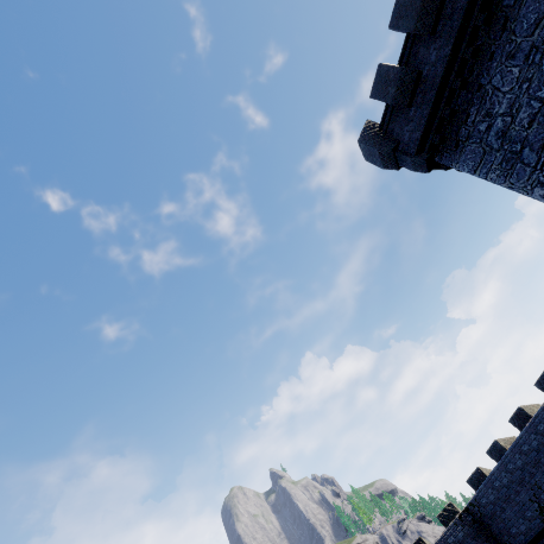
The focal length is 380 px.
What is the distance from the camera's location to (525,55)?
37.9 ft

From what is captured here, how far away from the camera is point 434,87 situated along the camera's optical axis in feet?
44.7

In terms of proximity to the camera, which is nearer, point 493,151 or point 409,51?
point 493,151

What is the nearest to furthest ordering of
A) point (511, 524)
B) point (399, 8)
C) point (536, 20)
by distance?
point (536, 20)
point (399, 8)
point (511, 524)

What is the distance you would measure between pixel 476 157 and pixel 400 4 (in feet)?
20.8

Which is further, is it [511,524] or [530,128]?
[511,524]

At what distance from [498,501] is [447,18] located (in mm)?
21618

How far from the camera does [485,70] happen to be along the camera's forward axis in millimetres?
12580

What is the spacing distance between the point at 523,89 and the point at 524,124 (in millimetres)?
1084

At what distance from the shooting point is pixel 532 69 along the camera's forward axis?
1152 cm

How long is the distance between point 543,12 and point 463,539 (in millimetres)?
23590

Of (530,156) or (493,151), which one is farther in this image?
(493,151)

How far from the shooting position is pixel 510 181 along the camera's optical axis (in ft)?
42.2

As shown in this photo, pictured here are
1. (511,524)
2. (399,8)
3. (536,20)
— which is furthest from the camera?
(511,524)

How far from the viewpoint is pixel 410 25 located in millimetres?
13265

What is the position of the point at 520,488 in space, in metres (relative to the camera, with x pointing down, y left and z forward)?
(9.75, -11.42, 18.46)

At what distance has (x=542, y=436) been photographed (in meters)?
17.1

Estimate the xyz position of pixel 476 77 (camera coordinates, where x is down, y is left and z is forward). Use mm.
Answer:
(-6892, -7197, 12847)

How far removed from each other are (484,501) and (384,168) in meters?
17.4

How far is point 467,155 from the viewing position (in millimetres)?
13752

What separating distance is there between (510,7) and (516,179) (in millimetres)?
5482

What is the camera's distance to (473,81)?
13.0 meters

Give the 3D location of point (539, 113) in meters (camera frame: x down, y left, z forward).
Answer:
(-5.08, -8.45, 11.67)
